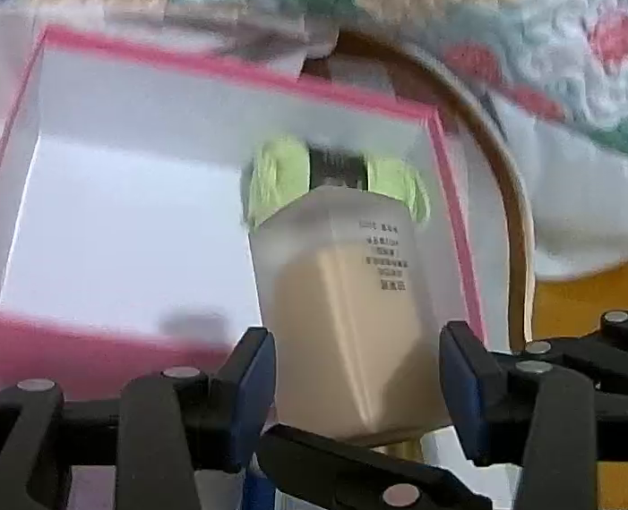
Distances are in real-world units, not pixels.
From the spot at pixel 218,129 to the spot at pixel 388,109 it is 122 mm.
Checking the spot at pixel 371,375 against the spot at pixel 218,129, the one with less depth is the spot at pixel 371,375.
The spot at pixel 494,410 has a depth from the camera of 108 mm.
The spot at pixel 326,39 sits 485 mm from the camera.
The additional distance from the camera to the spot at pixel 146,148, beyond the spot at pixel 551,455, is 406 mm.
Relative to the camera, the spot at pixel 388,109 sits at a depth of 461 mm.
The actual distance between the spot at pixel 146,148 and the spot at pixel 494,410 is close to 418 mm.
